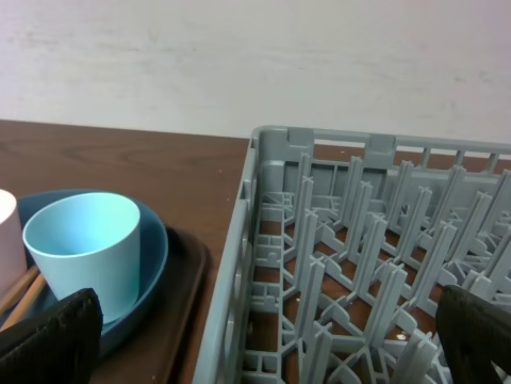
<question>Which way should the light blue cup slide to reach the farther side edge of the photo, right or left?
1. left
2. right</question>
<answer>2</answer>
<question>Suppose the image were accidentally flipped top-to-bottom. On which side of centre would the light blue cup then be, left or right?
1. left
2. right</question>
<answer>1</answer>
